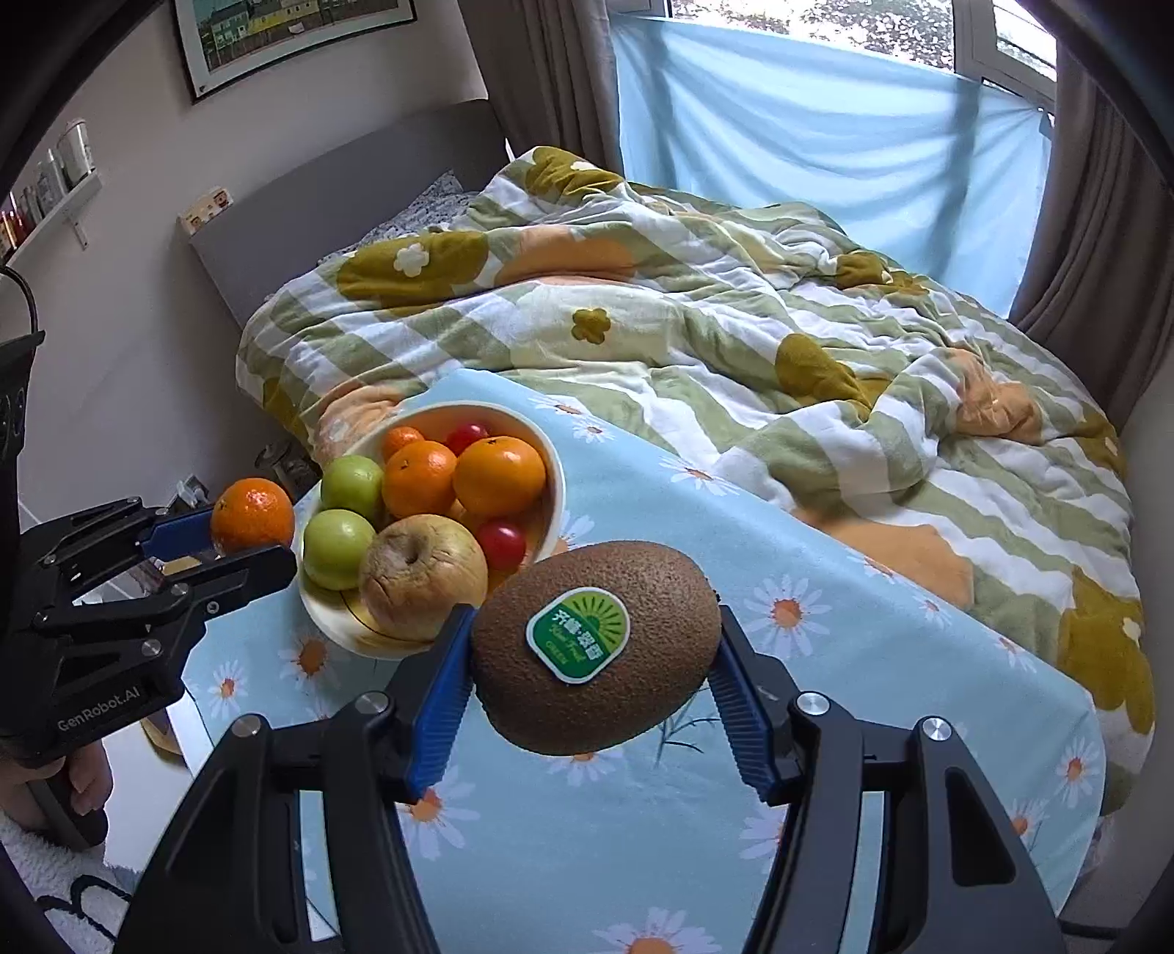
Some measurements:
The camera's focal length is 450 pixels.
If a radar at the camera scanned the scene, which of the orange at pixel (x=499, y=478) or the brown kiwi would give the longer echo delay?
the orange
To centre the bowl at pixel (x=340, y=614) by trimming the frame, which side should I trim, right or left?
right
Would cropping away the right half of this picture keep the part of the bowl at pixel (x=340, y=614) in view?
yes
